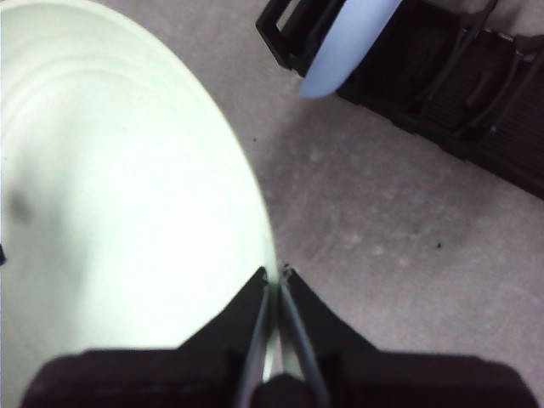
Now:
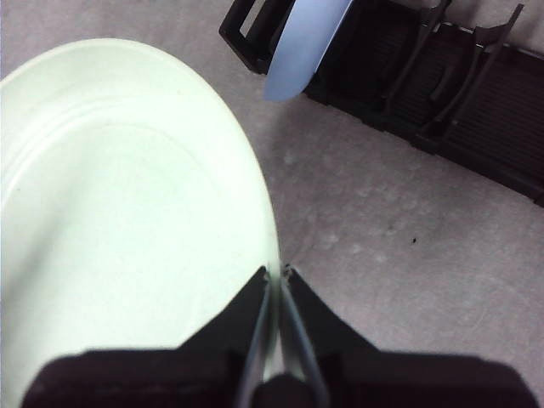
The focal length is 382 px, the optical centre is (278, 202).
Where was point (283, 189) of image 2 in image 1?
[307, 187]
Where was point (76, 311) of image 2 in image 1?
[115, 294]
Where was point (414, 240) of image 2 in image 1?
[439, 245]
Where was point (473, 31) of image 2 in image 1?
[513, 38]
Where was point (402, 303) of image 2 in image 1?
[423, 308]
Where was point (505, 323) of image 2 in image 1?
[527, 334]
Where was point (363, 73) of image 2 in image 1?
[396, 74]
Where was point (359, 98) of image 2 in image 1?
[391, 99]
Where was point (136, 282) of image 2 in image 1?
[179, 269]
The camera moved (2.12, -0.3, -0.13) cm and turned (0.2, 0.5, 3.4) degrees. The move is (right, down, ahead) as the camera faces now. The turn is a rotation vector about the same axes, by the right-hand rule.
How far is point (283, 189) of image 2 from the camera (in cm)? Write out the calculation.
Match in image 1: (307, 187)
Lens distortion: small
With the camera's turn undone = (307, 187) rotated by (-0.2, -0.5, -3.4) degrees = (303, 187)
Shift in x = 303 − 283 = 20 px
Pixels from centre = 303 − 278 = 25 px
Depth = (focal length × move right − pixels from centre × move ahead) / shift = (382 × 2.12 − 25 × (-0.13)) / 20 = (809.84 − (-3.25)) / 20 = 813.09 / 20 = 40.7 cm
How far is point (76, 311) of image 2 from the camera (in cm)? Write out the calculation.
Match in image 1: (115, 294)
Lens distortion: small
With the camera's turn undone = (115, 294) rotated by (-0.2, -0.5, -3.4) degrees = (117, 305)
Shift in x = 117 − 76 = 41 px
Pixels from centre = 117 − 278 = -161 px
Depth = (focal length × move right − pixels from centre × move ahead) / shift = (382 × 2.12 − (-161) × (-0.13)) / 41 = (809.84 − 20.93) / 41 = 788.91 / 41 = 19.2 cm
